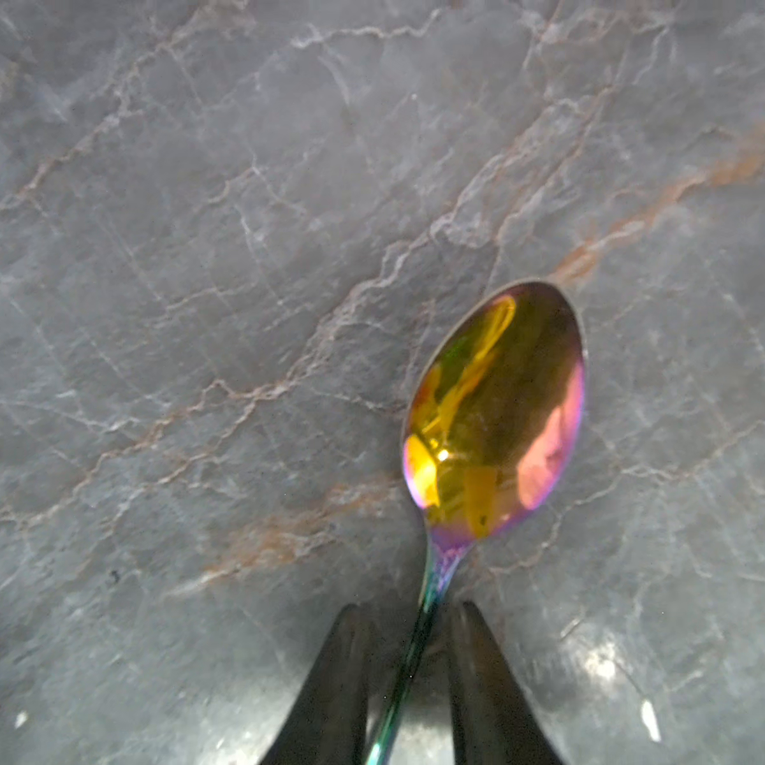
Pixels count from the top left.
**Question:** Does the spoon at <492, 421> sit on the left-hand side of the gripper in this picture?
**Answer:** Nope

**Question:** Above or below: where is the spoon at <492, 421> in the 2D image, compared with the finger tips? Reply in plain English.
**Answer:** In the 2D image, the spoon at <492, 421> is above the finger tips.

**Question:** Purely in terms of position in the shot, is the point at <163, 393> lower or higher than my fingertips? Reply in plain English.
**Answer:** The point at <163, 393> is higher in the shot.

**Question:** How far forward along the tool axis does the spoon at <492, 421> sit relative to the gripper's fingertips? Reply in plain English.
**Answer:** Moving straight along its axis, the tool tip reaches the level of the spoon at <492, 421> after 9 millimeters.

